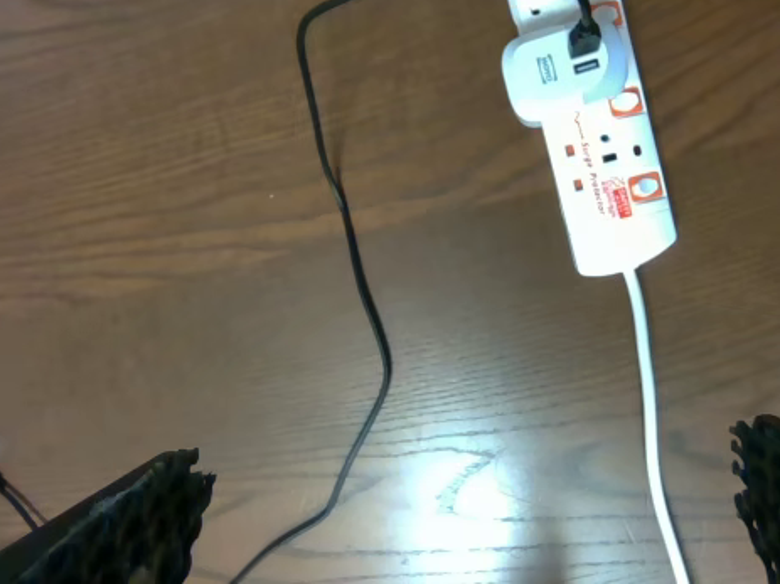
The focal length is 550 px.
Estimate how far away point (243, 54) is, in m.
0.395
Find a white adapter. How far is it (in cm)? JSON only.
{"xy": [575, 95], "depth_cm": 30.7}
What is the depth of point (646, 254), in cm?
34.0
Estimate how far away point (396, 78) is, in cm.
38.0
